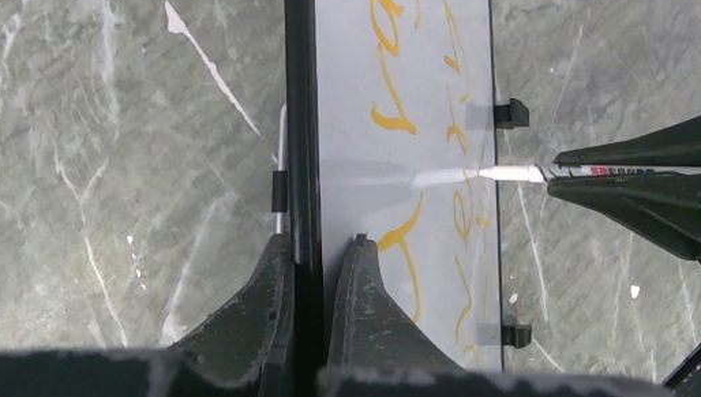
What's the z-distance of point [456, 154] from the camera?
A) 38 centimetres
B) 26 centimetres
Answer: B) 26 centimetres
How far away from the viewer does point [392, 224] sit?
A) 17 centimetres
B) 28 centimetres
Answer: A) 17 centimetres
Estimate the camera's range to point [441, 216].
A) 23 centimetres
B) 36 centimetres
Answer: A) 23 centimetres
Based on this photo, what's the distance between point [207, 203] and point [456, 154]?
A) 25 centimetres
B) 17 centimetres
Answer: B) 17 centimetres
